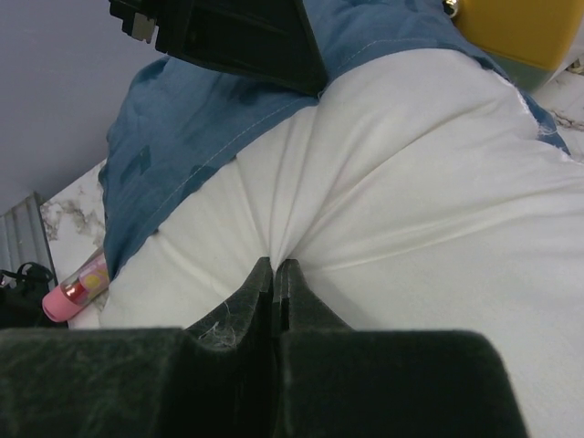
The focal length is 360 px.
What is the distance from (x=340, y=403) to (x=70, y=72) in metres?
0.721

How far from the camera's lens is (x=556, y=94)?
1.423ft

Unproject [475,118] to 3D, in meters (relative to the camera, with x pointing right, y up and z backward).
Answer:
(0.083, 0.047, -0.162)

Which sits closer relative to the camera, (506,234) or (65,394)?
(65,394)

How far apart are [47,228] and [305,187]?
619mm

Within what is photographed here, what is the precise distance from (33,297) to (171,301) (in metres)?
0.455

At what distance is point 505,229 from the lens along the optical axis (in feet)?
0.434

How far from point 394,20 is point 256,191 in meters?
0.129

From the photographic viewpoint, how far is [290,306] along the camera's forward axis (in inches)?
3.65

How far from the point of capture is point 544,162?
0.148 meters

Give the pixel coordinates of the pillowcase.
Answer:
(182, 119)

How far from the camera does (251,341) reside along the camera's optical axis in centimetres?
6.7

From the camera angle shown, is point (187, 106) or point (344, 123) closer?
point (344, 123)

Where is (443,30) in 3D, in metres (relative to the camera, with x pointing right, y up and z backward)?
(0.087, 0.110, -0.206)

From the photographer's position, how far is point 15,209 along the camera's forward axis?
0.662 m

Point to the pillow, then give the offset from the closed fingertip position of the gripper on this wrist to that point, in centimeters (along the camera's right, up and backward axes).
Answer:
(411,182), offset (5.4, 3.3, 0.4)

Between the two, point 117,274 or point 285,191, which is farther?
point 117,274

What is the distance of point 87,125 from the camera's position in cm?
65.0

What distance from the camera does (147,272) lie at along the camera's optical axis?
0.598 feet
